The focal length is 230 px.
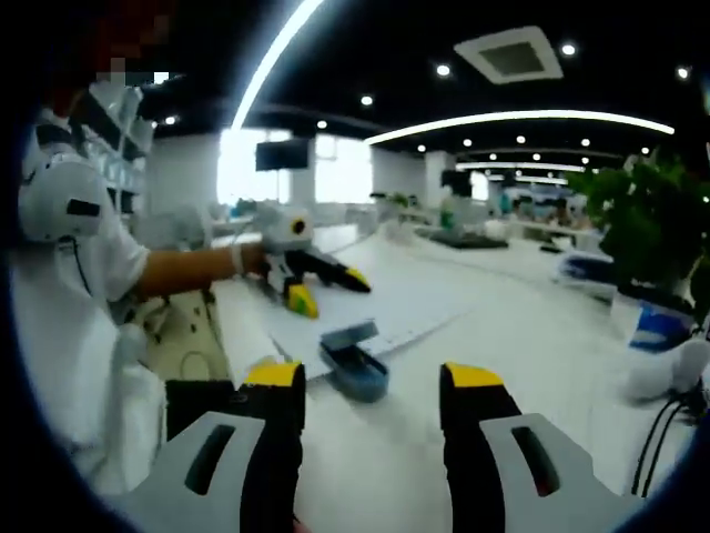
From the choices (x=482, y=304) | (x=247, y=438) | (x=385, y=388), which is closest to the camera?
(x=247, y=438)

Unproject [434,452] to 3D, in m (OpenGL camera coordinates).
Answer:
(0.038, -0.110, -0.097)

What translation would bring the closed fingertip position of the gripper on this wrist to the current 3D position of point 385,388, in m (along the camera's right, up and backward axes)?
(0.001, -0.035, -0.020)

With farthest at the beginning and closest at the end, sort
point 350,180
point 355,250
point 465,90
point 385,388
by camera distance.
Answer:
point 350,180 > point 465,90 > point 355,250 > point 385,388

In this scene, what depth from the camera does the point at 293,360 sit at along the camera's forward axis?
0.186 metres

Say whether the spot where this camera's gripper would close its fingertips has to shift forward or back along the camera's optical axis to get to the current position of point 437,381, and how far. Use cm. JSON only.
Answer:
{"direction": "forward", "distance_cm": 3.3}

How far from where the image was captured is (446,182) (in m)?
4.091

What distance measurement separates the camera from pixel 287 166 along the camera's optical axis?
2165mm

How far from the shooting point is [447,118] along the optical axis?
3747mm

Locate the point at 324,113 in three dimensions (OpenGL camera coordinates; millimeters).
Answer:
(-823, 2750, -3812)

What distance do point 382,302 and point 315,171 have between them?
15.890 feet

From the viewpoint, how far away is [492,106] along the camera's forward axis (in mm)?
3025

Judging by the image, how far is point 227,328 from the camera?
0.228 meters

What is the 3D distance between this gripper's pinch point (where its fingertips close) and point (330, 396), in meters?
0.061

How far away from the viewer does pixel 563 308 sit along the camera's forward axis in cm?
25.8

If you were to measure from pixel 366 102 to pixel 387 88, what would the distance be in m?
0.661

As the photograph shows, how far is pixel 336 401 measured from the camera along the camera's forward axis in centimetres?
14.2

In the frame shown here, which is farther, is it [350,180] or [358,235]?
[350,180]

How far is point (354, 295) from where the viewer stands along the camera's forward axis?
336mm

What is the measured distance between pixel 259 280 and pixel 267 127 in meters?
4.778

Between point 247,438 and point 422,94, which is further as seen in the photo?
point 422,94

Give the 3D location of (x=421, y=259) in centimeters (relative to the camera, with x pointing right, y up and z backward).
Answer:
(12.9, -0.1, -56.2)

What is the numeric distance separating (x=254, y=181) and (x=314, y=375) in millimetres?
4562

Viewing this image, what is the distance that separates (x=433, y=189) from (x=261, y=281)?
5942mm

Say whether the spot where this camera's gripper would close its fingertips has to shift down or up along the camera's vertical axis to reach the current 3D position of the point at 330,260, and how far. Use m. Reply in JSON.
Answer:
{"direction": "up", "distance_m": 0.053}

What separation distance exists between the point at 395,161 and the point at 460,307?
19.777 ft
